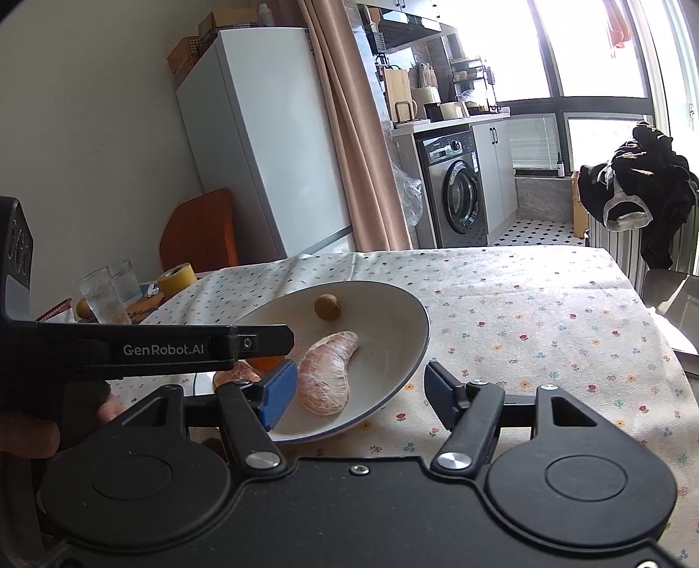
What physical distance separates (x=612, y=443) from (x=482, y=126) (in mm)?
2331

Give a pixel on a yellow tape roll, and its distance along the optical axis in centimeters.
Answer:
(177, 280), 56.9 centimeters

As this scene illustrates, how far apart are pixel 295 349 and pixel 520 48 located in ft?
9.325

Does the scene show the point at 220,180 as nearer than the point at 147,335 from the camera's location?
No

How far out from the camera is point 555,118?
6.447ft

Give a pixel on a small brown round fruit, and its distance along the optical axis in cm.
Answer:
[328, 307], 32.9 cm

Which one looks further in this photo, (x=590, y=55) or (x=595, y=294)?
(x=590, y=55)

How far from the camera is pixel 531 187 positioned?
229.8cm

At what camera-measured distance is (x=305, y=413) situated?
234 millimetres

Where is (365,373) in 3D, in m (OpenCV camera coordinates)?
(0.006, 0.070, 0.264)

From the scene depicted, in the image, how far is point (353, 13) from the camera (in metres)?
1.080

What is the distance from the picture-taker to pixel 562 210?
2162mm

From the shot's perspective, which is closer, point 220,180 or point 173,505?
point 173,505

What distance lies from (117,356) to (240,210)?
1172 millimetres

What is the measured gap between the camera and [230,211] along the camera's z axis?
3.666 feet

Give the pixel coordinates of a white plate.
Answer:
(406, 350)

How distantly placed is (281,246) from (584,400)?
1.038 metres

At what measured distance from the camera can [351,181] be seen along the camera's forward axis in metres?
1.233

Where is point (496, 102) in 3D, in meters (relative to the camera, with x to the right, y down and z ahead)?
(1.140, -1.538, 2.197)

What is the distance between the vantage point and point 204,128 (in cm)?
109.3

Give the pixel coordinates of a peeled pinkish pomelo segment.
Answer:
(326, 376)
